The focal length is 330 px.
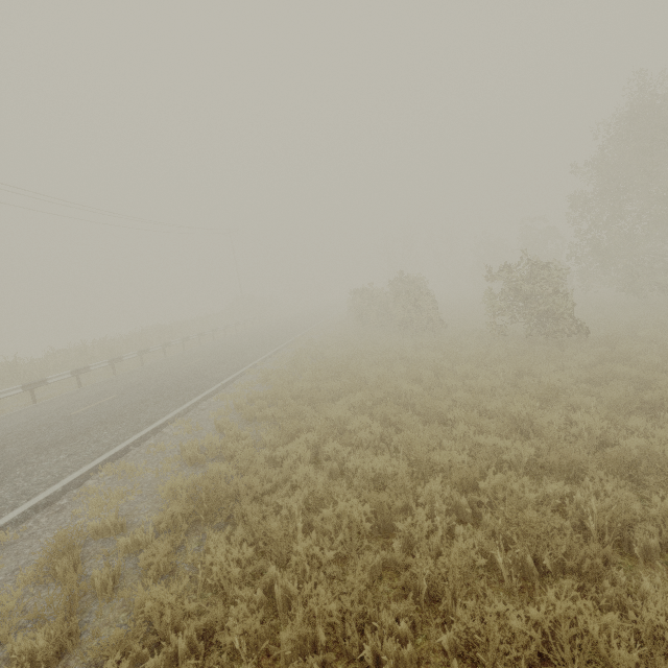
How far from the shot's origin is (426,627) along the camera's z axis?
3432mm

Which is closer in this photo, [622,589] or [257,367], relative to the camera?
[622,589]

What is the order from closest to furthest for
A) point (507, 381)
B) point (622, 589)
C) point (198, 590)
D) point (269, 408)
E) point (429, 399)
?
point (622, 589)
point (198, 590)
point (429, 399)
point (269, 408)
point (507, 381)

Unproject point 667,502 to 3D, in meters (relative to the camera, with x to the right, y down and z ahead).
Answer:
(3.87, 1.95, 3.87)

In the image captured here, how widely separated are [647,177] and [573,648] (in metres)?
21.8

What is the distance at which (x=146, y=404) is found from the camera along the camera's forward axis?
10.9 meters

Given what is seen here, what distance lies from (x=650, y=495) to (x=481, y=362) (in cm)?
707

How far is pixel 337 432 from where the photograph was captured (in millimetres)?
7672

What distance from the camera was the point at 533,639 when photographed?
9.66 ft

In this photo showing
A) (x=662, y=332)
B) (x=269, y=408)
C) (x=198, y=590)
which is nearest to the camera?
(x=198, y=590)

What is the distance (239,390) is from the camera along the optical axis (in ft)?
37.9

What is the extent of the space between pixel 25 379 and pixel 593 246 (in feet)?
98.3

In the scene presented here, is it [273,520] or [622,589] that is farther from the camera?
[273,520]

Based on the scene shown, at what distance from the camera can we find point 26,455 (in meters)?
7.86

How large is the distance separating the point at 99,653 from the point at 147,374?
13817mm

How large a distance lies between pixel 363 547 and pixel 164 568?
2.53m

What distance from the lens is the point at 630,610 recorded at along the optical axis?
3.21 metres

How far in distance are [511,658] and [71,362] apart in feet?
77.3

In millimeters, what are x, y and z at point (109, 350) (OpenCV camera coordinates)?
(-13258, 954, 19688)

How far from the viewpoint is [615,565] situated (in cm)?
373

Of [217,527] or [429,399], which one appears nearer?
[217,527]

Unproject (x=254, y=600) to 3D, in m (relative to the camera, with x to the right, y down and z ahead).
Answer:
(-0.89, 2.97, 3.72)
